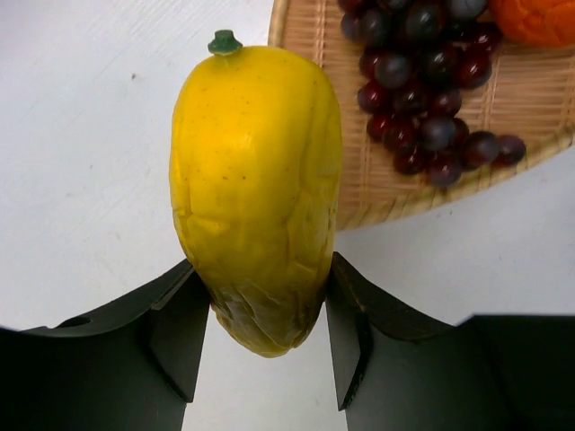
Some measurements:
[INFO] gripper advance to level with the shallow light-brown woven bowl at (539,100): 116 mm
[INFO] the shallow light-brown woven bowl at (539,100) side relative to gripper (left/right): right
[INFO] end effector tip to the elongated yellow plastic mango at (256,171) distance: 74 mm
